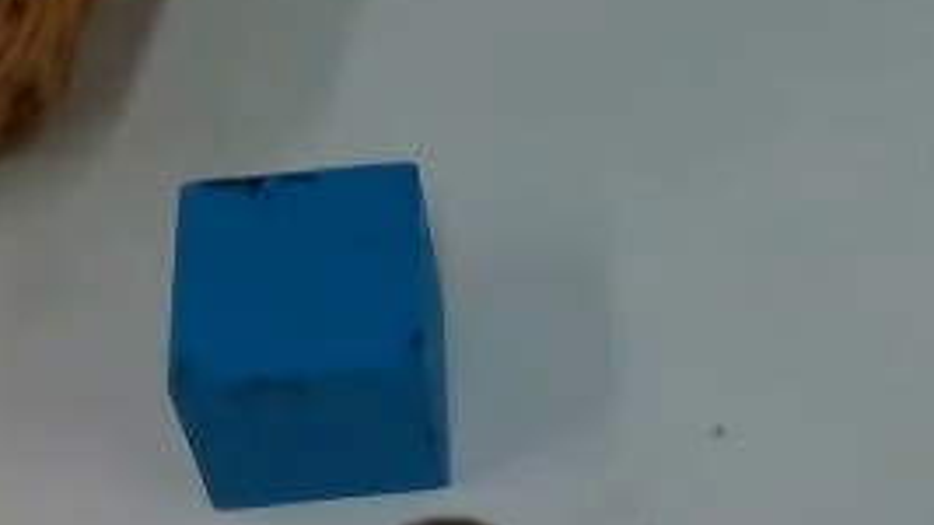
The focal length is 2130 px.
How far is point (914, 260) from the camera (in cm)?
46.4
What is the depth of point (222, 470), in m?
0.42
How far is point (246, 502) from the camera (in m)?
0.43
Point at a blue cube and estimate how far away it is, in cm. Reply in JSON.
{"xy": [306, 292], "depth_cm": 41.0}
